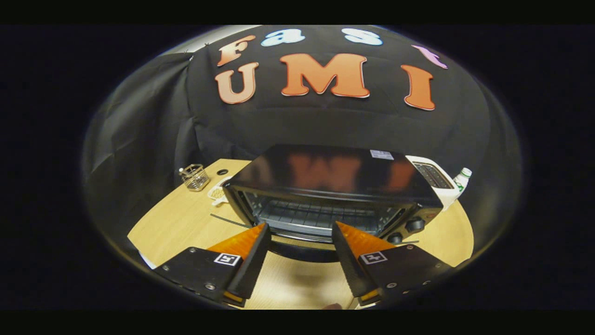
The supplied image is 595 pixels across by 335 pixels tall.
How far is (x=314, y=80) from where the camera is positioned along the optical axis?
465 mm

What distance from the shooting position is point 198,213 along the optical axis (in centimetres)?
44.9

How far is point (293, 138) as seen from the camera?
2.130 feet

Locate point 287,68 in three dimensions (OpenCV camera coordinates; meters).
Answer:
(-0.054, -0.473, 0.456)

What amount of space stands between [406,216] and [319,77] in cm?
55.6

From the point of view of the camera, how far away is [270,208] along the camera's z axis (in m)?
0.395

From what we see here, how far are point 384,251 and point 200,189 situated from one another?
0.709 metres

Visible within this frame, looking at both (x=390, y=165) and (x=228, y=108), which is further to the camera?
(x=228, y=108)

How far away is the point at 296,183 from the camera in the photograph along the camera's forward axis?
240mm

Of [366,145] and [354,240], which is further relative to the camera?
[366,145]

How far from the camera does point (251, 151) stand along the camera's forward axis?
0.789m

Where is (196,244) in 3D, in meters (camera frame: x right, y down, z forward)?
(-0.308, 0.240, 0.323)

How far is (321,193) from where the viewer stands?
215 mm

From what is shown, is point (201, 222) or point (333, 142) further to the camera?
point (333, 142)

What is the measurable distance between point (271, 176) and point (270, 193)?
44 millimetres

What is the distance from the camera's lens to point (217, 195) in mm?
532

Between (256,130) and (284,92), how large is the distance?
251 millimetres

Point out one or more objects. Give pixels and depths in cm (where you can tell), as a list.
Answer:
- small label [382,154]
- wire rack [315,216]
- white slot toaster [437,179]
- wire basket [194,177]
- plastic bottle [461,180]
- small white dish [217,192]: 55.3 cm
